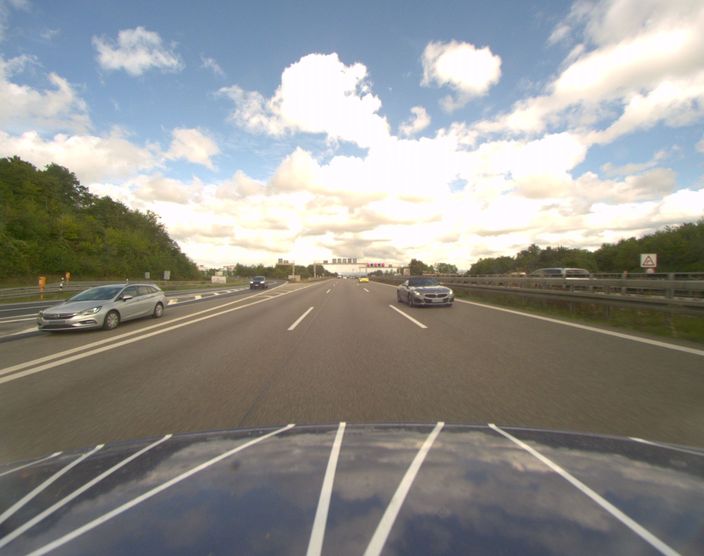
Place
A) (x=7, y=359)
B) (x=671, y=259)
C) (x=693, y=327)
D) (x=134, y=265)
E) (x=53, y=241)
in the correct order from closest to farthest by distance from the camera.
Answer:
(x=7, y=359) < (x=693, y=327) < (x=53, y=241) < (x=134, y=265) < (x=671, y=259)

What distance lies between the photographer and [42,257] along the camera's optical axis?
132 ft

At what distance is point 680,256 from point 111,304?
102 m

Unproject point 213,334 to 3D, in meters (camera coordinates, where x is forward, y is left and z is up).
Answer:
(8.46, 4.12, -1.69)

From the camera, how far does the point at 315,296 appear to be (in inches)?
881

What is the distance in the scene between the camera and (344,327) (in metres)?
8.91

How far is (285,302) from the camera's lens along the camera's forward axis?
18399 millimetres

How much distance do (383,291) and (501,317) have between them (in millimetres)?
15785

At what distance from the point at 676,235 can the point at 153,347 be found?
105 m

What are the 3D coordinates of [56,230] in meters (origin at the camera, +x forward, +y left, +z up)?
(48.00, 50.59, 8.08)

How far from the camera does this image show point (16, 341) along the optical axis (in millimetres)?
8240

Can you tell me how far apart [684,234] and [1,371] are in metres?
111

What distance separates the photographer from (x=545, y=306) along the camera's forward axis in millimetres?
11908

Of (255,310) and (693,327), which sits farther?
(255,310)

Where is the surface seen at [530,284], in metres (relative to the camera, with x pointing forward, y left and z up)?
(11.97, -7.21, -0.27)

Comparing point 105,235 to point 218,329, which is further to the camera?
point 105,235

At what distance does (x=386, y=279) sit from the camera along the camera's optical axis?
170ft

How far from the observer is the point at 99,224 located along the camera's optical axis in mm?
64581

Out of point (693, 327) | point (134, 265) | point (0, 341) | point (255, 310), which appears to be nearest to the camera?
point (693, 327)

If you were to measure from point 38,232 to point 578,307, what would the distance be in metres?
63.9

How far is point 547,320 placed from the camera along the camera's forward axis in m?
9.41

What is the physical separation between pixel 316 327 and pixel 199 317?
6245 millimetres

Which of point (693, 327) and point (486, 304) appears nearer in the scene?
point (693, 327)
